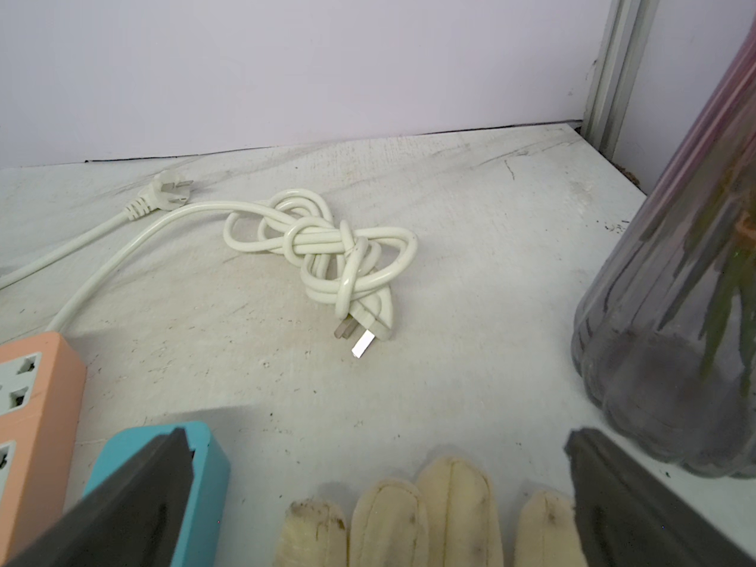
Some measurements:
<question>In the direction the fingers point, how far is the blue power strip located at (x=190, y=566) ahead of the jaws in inches? Format: JSON</question>
<answer>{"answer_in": 0.7}</answer>
<question>In the wrist camera image, does the gripper need to move up or down to point straight at the blue power strip located at (x=190, y=566)? Format: JSON</question>
<answer>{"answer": "down"}</answer>
<question>Is the dark vase located at (x=755, y=279) sitting left or right of the fingertips? Format: JSON</question>
<answer>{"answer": "right"}</answer>
<question>How far into the scene is the dark vase located at (x=755, y=279), counting from the camera in inches? Format: JSON</question>
<answer>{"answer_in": 5.9}</answer>
<question>So is the blue power strip located at (x=190, y=566) left of the fingers, or right of them? Format: JSON</question>
<answer>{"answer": "left"}</answer>
